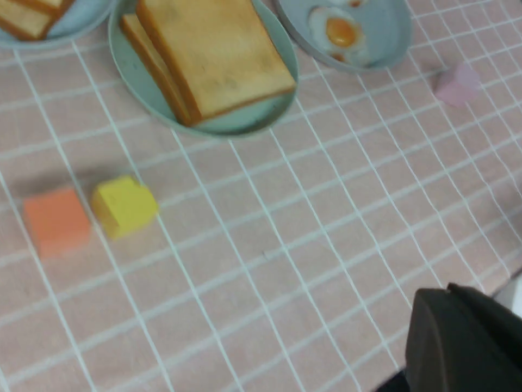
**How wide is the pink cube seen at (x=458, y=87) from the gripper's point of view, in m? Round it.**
It measures about 0.05 m.

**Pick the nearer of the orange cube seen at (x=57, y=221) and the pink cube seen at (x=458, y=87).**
The orange cube is nearer the lens.

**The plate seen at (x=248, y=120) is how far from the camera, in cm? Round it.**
That's 47 cm.

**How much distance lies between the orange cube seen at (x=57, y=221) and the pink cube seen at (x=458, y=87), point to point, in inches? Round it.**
~19 in

